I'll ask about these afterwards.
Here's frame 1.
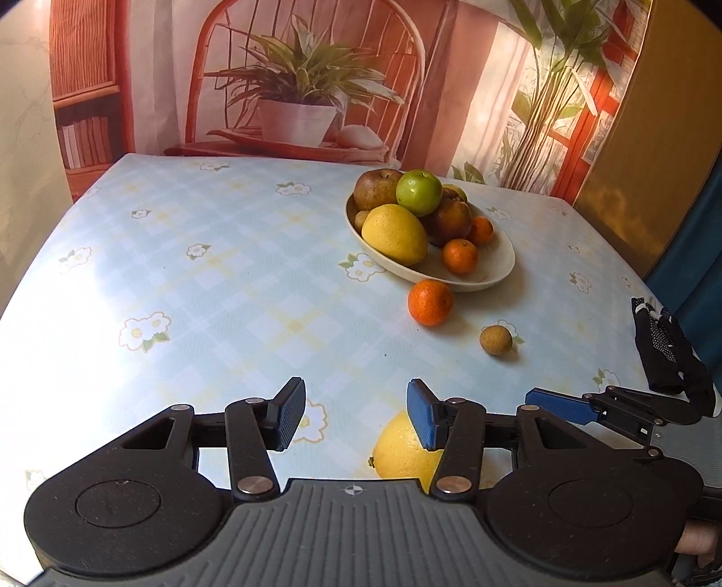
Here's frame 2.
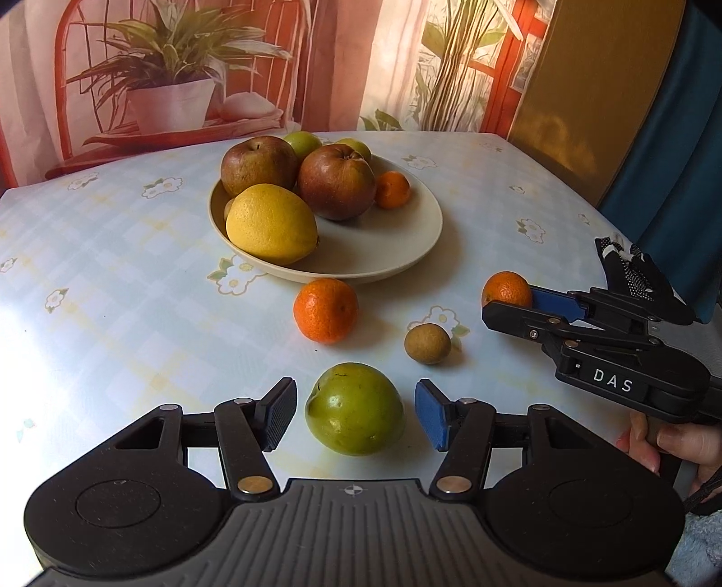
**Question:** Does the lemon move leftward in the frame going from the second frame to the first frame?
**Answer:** no

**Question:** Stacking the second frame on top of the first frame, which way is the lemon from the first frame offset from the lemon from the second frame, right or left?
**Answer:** right

